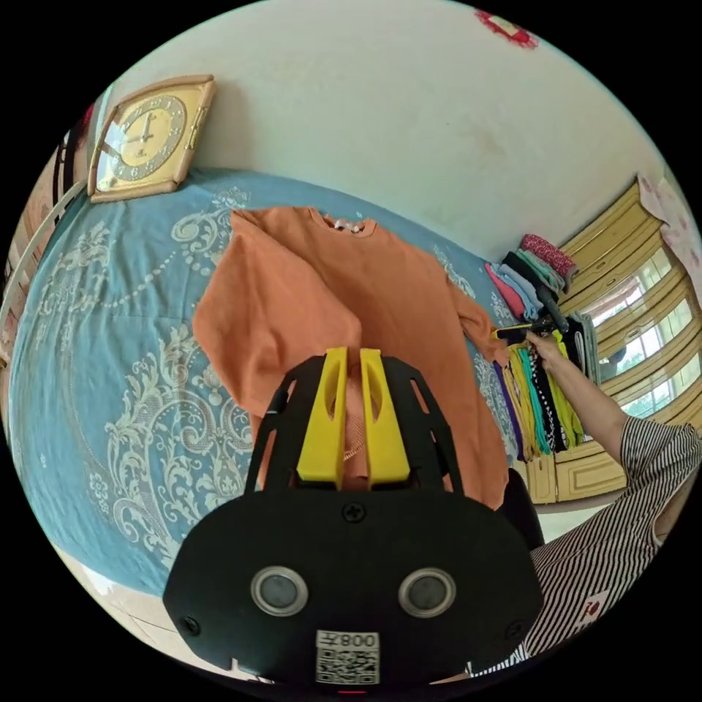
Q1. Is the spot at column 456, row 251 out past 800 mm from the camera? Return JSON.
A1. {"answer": true}

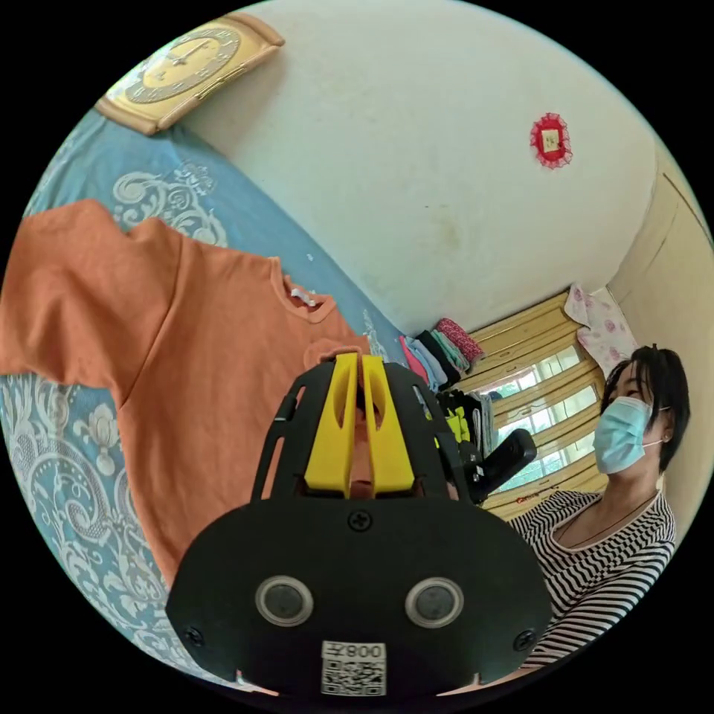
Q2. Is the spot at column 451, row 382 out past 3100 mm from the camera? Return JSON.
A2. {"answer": false}

